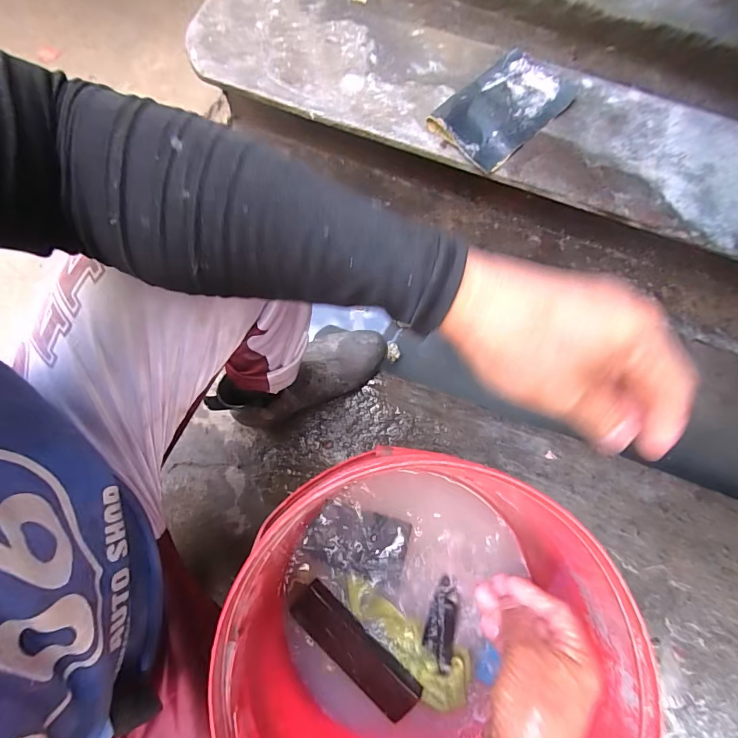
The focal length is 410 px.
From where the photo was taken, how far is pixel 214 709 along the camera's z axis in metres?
0.282

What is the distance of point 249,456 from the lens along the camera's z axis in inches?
26.47

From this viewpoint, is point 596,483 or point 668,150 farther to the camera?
point 596,483

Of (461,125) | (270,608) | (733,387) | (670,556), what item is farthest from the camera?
(733,387)

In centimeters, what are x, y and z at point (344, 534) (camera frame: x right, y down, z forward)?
(-2.8, 18.9, 47.3)

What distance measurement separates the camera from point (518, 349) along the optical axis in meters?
0.186

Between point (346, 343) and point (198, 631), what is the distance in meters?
0.428

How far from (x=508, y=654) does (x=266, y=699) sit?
0.212 metres

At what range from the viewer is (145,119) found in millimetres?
192

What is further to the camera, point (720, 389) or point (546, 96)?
point (720, 389)

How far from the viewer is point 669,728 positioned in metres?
0.598

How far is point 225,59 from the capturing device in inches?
13.30

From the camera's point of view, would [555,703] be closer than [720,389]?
Yes

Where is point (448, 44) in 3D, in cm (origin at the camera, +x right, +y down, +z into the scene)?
(6.9, -28.3, 35.4)

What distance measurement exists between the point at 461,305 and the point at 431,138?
206 millimetres

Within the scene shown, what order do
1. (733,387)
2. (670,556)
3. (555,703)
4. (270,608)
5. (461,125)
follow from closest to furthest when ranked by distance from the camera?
1. (555,703)
2. (461,125)
3. (270,608)
4. (670,556)
5. (733,387)

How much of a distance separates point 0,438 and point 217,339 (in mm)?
140

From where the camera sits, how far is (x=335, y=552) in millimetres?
469

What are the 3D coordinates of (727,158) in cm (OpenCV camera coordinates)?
(29.1, -17.0, 32.8)

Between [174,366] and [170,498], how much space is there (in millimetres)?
436

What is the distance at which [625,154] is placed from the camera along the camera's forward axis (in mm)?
327

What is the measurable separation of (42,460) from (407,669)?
39.7 centimetres

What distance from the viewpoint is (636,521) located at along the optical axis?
654mm
